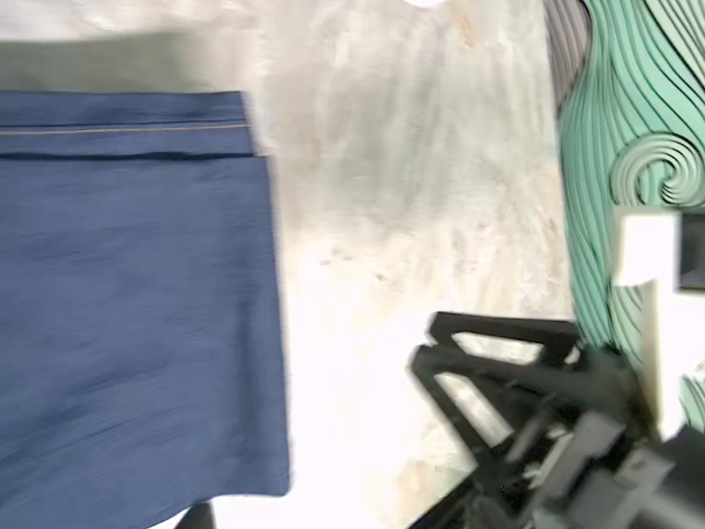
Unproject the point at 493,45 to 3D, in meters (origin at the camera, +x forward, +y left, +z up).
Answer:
(0.487, -0.140, 0.205)

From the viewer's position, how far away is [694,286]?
0.663 feet

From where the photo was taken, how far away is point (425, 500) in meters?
0.464

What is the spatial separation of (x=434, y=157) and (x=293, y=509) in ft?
0.943

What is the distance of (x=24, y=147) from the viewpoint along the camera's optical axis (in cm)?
23.5

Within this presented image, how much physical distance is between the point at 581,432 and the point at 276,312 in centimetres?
19.3

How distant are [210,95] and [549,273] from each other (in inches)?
17.60

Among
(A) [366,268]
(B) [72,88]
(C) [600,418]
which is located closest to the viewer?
(C) [600,418]

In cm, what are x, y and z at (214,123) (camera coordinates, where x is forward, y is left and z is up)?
(29.1, 8.2, 7.9)

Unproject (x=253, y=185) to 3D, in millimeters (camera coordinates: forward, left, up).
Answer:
(310, 62, 47)

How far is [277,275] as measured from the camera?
326mm

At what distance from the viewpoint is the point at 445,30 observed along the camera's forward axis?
43.8 centimetres

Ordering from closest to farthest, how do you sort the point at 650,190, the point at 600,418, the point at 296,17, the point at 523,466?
the point at 600,418 < the point at 523,466 < the point at 296,17 < the point at 650,190

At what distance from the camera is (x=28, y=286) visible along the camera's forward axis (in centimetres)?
23.6

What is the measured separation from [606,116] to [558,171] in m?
0.098

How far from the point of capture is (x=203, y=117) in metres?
0.286

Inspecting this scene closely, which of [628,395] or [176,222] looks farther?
[176,222]

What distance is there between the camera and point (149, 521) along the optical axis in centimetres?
29.5

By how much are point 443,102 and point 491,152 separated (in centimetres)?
8.3

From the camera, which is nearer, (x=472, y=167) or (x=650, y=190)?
(x=472, y=167)

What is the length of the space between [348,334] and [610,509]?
21.8 centimetres

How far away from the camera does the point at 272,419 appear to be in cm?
34.3

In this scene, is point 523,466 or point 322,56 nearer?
point 523,466
